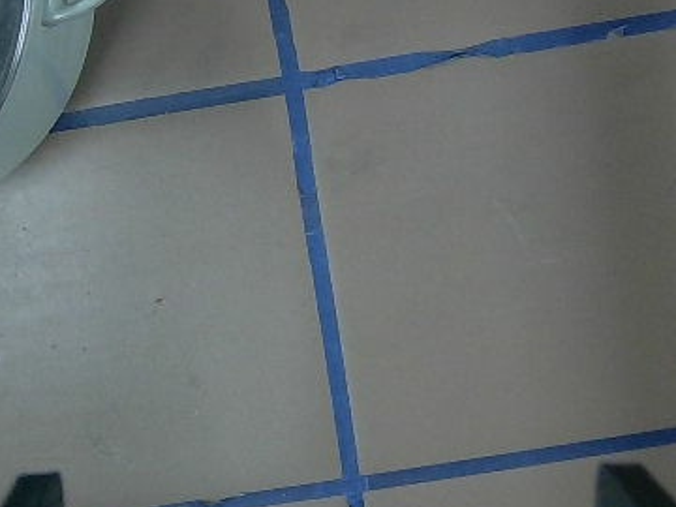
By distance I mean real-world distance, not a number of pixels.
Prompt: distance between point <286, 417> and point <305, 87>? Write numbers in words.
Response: Nineteen centimetres.

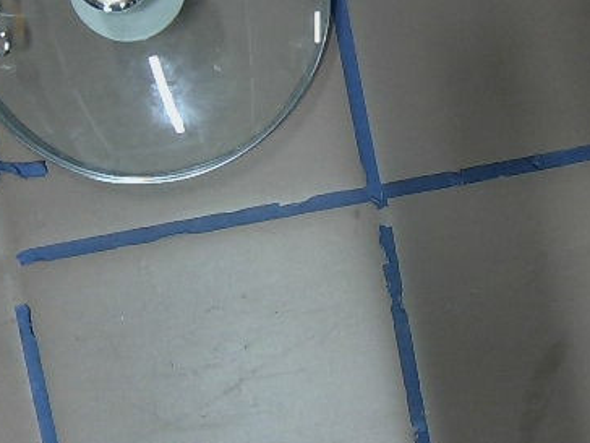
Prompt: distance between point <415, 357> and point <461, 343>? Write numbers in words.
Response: Three centimetres.

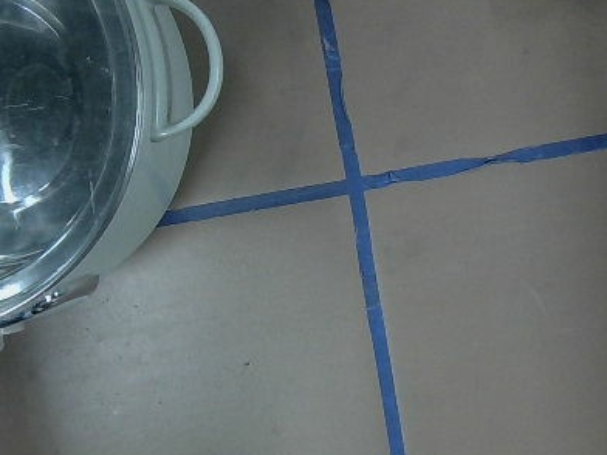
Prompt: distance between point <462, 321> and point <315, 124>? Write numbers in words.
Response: Seventeen centimetres.

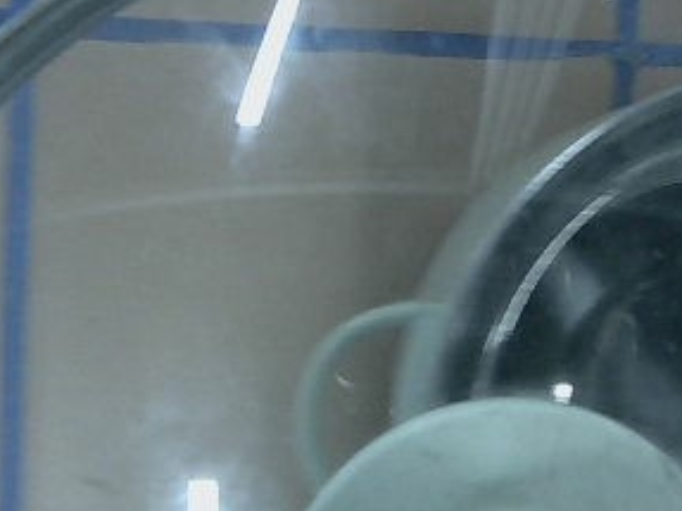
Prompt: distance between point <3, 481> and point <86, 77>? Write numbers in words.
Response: Sixteen centimetres.

